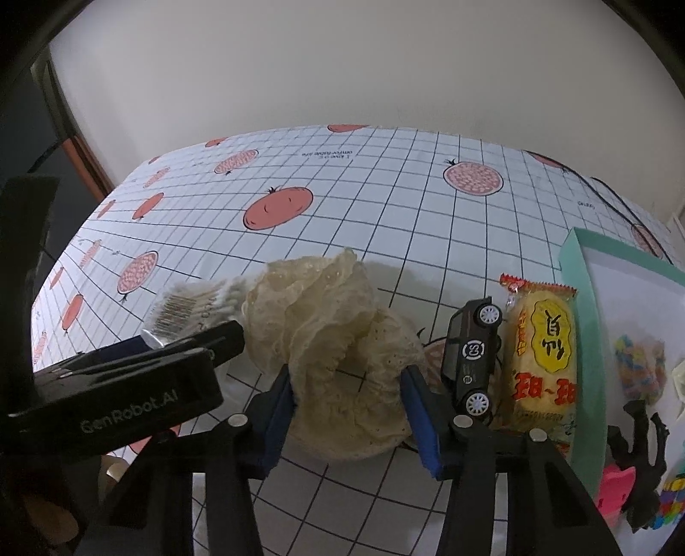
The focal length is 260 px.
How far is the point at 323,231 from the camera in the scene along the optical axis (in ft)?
0.668

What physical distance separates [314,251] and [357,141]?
7.73 inches

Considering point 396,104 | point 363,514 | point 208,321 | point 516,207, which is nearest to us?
point 363,514

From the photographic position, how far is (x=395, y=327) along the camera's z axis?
12.0cm

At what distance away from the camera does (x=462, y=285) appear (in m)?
0.159

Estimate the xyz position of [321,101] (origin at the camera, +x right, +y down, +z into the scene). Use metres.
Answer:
(-0.040, -0.308, 0.318)

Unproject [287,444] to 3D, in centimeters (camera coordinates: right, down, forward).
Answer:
(-3.2, 7.5, 12.3)

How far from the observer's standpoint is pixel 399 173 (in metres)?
0.237

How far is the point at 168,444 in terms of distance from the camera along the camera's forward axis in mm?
60

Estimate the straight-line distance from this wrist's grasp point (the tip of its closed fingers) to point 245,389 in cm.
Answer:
6.5

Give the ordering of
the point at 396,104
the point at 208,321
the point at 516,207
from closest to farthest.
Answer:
the point at 208,321 → the point at 516,207 → the point at 396,104

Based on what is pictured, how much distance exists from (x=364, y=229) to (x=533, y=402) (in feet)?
0.537

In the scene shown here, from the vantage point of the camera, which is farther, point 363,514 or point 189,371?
point 363,514

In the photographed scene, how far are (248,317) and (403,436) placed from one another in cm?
9.7

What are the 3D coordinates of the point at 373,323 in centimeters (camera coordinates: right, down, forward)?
(1.2, 1.0, 12.4)

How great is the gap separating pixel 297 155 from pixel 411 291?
0.794ft

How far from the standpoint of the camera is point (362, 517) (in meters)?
0.097

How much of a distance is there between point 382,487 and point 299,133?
0.426 m

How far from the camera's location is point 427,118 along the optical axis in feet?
0.930

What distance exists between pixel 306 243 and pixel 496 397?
16.6 centimetres

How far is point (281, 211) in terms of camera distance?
0.746 ft

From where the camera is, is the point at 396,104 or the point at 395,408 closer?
the point at 395,408

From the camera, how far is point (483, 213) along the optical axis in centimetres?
19.2

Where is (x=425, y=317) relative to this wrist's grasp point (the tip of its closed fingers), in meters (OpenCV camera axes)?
(0.045, -0.028, 0.022)

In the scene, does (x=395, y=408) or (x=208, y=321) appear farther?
(x=208, y=321)

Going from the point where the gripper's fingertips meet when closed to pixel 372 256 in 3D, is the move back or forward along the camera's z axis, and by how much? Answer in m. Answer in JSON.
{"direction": "forward", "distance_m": 0.052}

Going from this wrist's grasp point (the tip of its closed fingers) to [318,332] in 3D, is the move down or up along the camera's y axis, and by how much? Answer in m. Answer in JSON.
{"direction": "up", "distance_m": 0.024}
